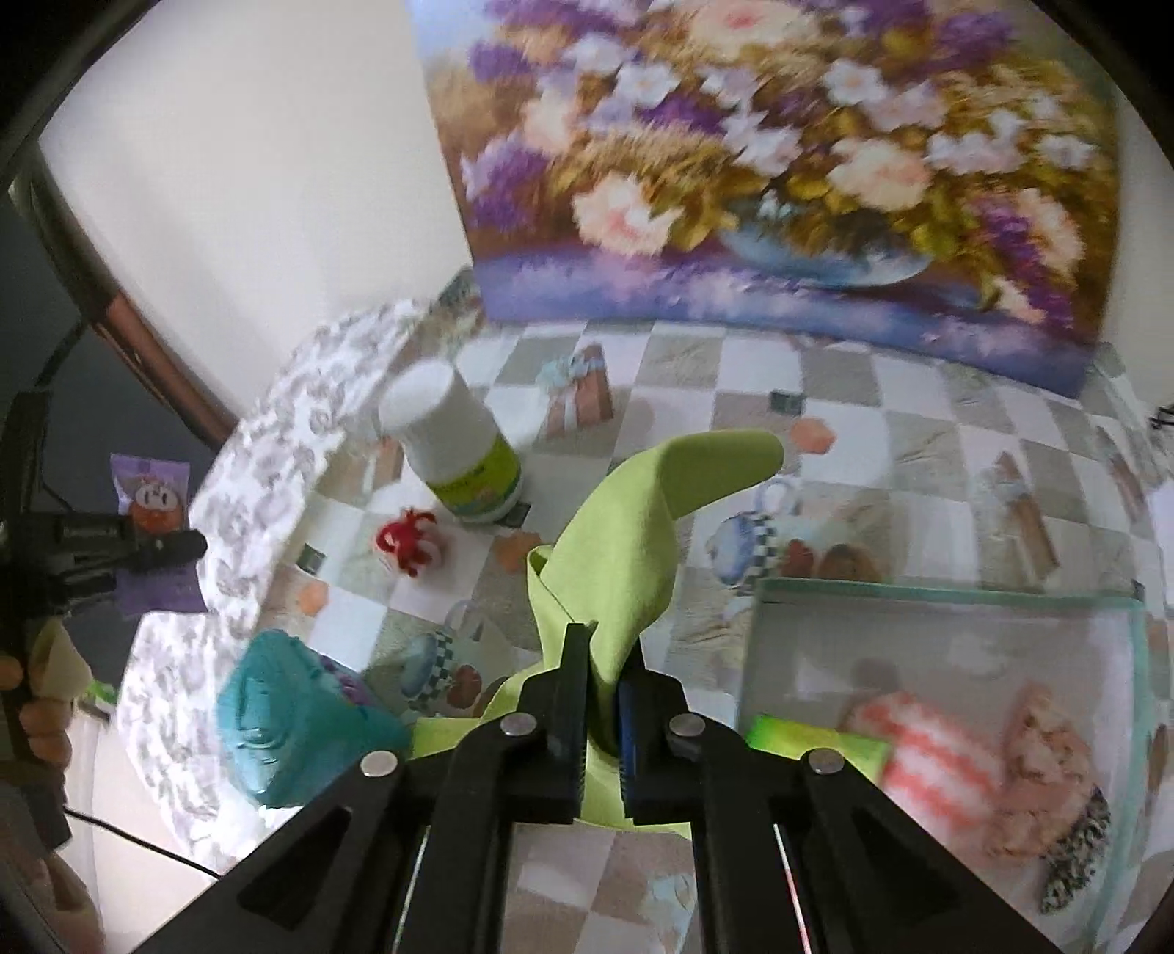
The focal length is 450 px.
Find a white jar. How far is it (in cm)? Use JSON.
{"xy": [454, 445], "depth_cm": 23.6}
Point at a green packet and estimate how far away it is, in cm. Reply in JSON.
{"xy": [776, 737], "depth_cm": 16.9}
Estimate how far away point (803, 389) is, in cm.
29.3
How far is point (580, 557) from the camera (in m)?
0.12
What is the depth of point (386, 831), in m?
0.05
